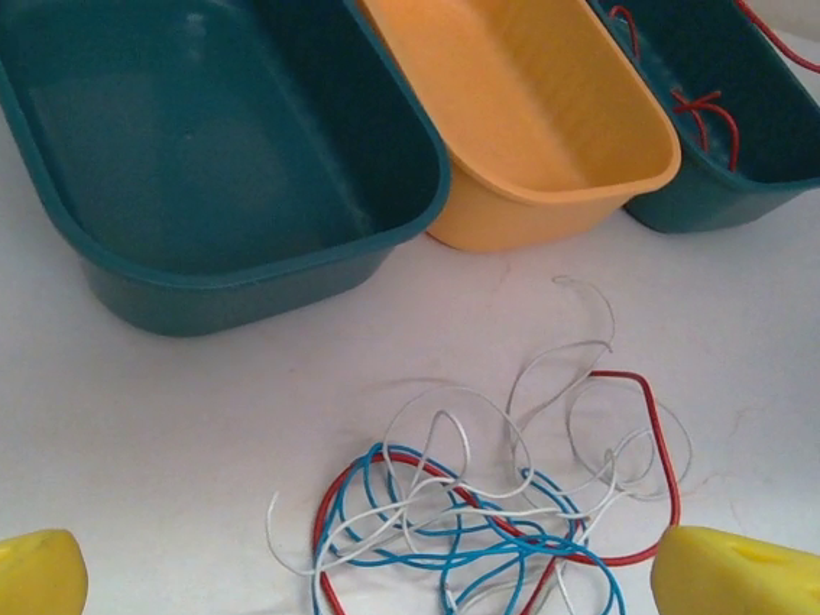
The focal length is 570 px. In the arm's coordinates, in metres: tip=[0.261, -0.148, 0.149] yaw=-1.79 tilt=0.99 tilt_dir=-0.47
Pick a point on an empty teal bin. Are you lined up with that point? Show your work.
Empty teal bin: at (255, 275)
Going straight down, the gripper lands at: (240, 613)
Error right in the picture ≈ -0.014 m (measured in the arm's xy plane; from this camera angle, the point appears right of the landing spot)
Error up in the picture ≈ 0.100 m
Picture right, in the arm's axes = (cos(yaw), sin(yaw)) = (cos(-1.79), sin(-1.79)) = (-0.217, -0.976)
Picture up, in the arm's axes = (-sin(yaw), cos(yaw)) = (0.976, -0.217)
Move = error right · picture right + error up · picture up = -0.014 · (-0.217, -0.976) + 0.100 · (0.976, -0.217) = (0.101, -0.008) m
New position = tip + move = (0.261, -0.148) + (0.101, -0.008) = (0.362, -0.156) m
Distance to move = √(0.101² + (-0.008)²) = 0.101 m
Lined up (within 0.02 m)? 0.101 ≥ 0.02, so no
